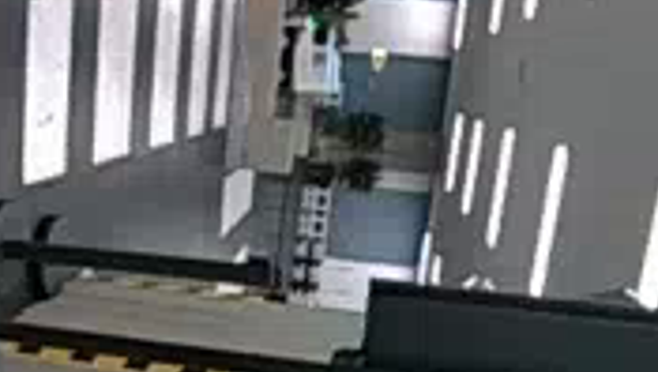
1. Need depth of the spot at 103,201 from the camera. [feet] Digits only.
11.9
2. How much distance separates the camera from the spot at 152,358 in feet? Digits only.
5.9
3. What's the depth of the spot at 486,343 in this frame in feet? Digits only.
6.0
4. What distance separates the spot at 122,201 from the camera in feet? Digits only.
13.0
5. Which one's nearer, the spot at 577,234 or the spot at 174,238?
spot at 174,238
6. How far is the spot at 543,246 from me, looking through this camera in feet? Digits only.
22.3
